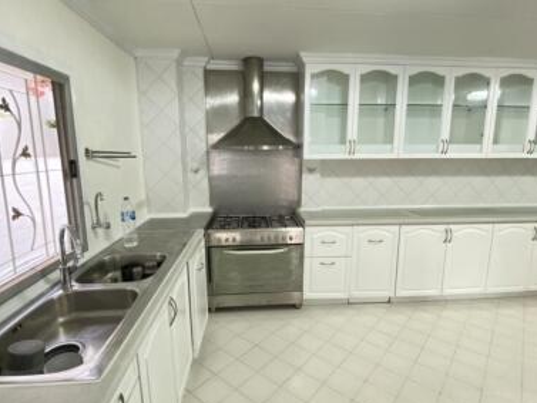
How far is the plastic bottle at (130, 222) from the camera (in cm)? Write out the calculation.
Endpoints: (127, 196), (130, 247)
Actual size ≈ 37.1 cm
Apparent size = √((130 - 127)² + (247 - 196)²) = 51 px
Focal length ≈ 300 px
Depth = focal length × actual size / apparent size = 300 × 37.1 / 51 = 218.2 cm
